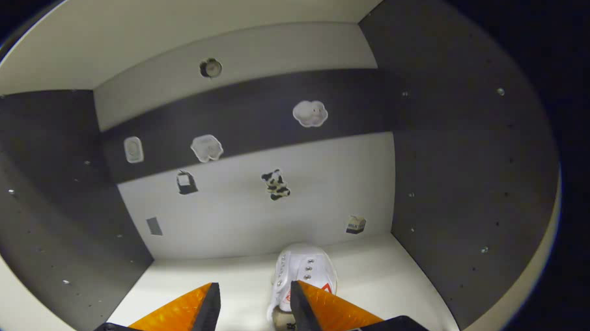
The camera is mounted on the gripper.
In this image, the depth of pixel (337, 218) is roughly 344 millimeters.
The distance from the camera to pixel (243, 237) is 334 millimeters.
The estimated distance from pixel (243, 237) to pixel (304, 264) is 135 millimeters.
